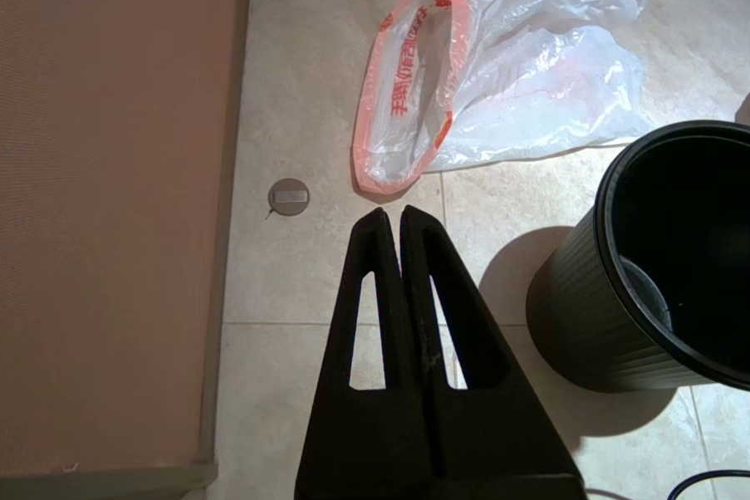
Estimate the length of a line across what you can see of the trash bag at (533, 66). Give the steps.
Physical size ≈ 42.2 cm
Endpoints: (363, 85), (634, 55)
Apparent size = √((634 − 363)² + (85 − 55)²) = 273 px
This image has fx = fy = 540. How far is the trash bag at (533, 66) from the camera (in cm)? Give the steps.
Distance from the camera = focal length × physical size ÷ apparent size = 540 × 42.2 ÷ 273 = 83.5 cm
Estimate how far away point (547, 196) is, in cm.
80.3
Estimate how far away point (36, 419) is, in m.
0.311
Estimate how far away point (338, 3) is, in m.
0.933
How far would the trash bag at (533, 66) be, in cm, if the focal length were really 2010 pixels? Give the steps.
Distance from the camera = focal length × physical size ÷ apparent size = 2010 × 42.2 ÷ 273 = 310.7 cm
